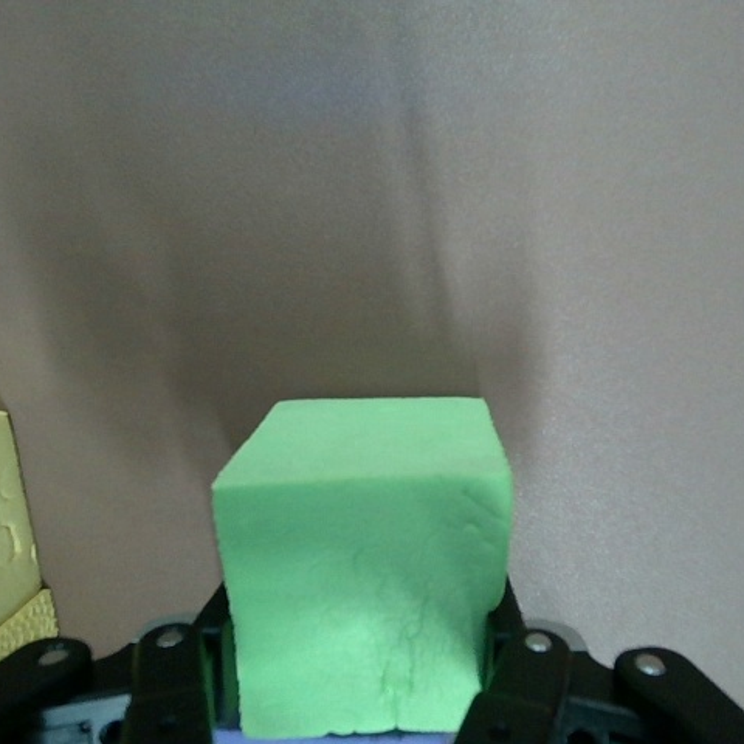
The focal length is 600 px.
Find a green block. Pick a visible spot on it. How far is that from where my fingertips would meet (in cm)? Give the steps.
Where the fingertips would meet: pixel (371, 605), depth ≈ 16.4 cm
Green block: pixel (365, 510), depth ≈ 11.8 cm
Ahead = object depth − fingertip depth = 11.8 − 16.4 = -4.6 cm
Right of the fingertips ≈ 0.2 cm
Down from the fingertips ≈ -3.6 cm
Straight-line distance = √(ahead² + right² + down²) = √((-4.6)² + 0.2² + (-3.6)²) = 5.8 cm
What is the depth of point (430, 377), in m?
0.175
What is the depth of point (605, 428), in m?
0.177
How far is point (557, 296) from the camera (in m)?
0.168
